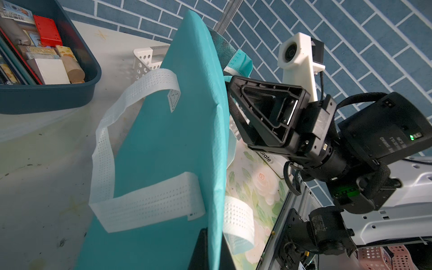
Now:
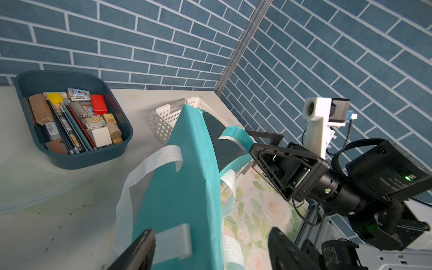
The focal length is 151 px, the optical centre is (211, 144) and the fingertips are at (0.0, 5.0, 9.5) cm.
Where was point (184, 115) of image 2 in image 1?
[186, 23]
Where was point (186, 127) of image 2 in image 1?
[189, 38]
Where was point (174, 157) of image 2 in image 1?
[168, 85]
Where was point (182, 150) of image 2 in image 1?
[178, 77]
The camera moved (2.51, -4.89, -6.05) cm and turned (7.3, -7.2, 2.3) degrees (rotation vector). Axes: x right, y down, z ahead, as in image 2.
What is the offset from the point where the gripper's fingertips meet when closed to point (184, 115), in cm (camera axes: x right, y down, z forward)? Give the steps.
Same point in image 1: (186, 23)
Lens distortion: small
Without the rotation = (186, 23) rotated by (-7.3, 7.2, -2.3) degrees = (203, 54)
Disparity in y = 54 - 115 = -61 px
Pixels from centre = 54 - 144 = -90 px
Depth = (focal length · move down - pixels from centre · move ahead) / disparity = (151 · (-4.89) - (-90) · (-6.05)) / (-61) = (-738.39 - 544.5) / (-61) = -1282.89 / (-61) = 21.0 cm
Right of the camera ≈ -3.7 cm
Down from the camera ≈ -3.7 cm
Offset = (right, down, depth) - fingertips = (-3.7, -3.7, 21.0) - (0.0, 5.0, 9.5) = (-3.7, -8.7, 11.5) cm
Between the fingers? no
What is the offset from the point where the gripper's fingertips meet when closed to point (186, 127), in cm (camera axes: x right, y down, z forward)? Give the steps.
Same point in image 1: (189, 38)
Lens distortion: small
Without the rotation = (189, 38) rotated by (-7.3, 7.2, -2.3) degrees = (206, 66)
Disparity in y = 66 - 127 = -61 px
Pixels from centre = 66 - 144 = -78 px
Depth = (focal length · move down - pixels from centre · move ahead) / disparity = (151 · (-4.89) - (-78) · (-6.05)) / (-61) = (-738.39 - 471.9) / (-61) = -1210.29 / (-61) = 19.8 cm
Right of the camera = (x - centre x) · depth / focal length = (186 - 211) · 19.8 / 151 = -3.3 cm
Down from the camera = (y - centre y) · depth / focal length = (127 - 144) · 19.8 / 151 = -2.2 cm
Offset = (right, down, depth) - fingertips = (-3.3, -2.2, 19.8) - (0.0, 5.0, 9.5) = (-3.3, -7.2, 10.3) cm
Between the fingers? no
